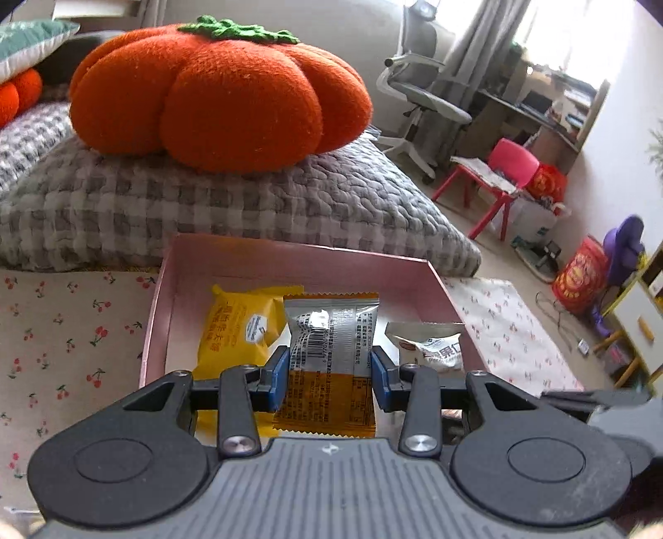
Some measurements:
Compute the depth of the spot at pixel <344, 253> in camera coordinates. Report lengths in inches.
Answer: The scene depth at the spot at pixel <344, 253> is 11.2 inches.
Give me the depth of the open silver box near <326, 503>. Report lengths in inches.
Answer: There isn't an open silver box in this view.
Work out how far the spot at pixel <255, 151> is from the spot at pixel <316, 120>. Report lengths in inches.
Answer: The distance from the spot at pixel <255, 151> to the spot at pixel <316, 120> is 2.4 inches.
How far does the camera sit from the silver-and-orange snack packet? Report lengths in inches.
Answer: From the viewpoint of this photo, the silver-and-orange snack packet is 5.6 inches away.
What's the depth of the pink box near <290, 259> in this frame? Report lengths in inches.
Answer: Judging by eye, the pink box near <290, 259> is 10.7 inches from the camera.
Point to a grey checked quilt, then give the depth in inches.
Answer: <207, 208>, 10.1 inches
